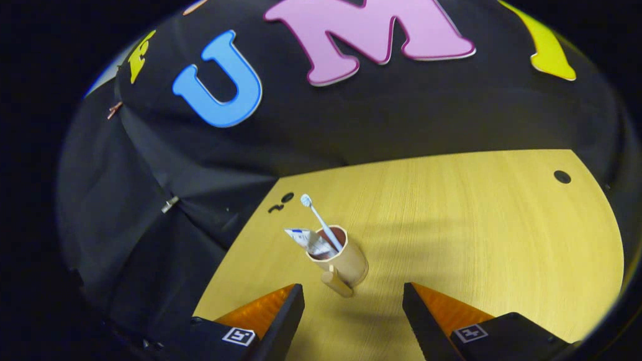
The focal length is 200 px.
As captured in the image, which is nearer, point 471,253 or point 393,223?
point 471,253

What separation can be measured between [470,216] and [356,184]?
0.331 m

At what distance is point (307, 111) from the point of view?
0.470 m

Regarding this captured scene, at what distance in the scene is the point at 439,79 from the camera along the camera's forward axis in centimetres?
30.6

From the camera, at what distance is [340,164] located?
643 millimetres

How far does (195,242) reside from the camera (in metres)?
0.781

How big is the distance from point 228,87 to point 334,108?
11.51 inches

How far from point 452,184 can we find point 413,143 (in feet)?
0.525

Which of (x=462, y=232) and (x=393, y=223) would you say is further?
(x=393, y=223)

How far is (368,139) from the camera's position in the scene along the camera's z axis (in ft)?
1.670

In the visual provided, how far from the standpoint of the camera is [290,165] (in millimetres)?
705

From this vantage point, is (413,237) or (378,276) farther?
(413,237)

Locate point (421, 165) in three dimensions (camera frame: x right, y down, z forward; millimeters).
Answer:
(276, -54, 501)

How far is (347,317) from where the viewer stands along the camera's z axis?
0.257 m

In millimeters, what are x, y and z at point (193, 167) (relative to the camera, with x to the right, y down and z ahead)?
(-534, -79, 708)

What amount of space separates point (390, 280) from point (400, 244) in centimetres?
8.4

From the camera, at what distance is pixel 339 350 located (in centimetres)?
20.6
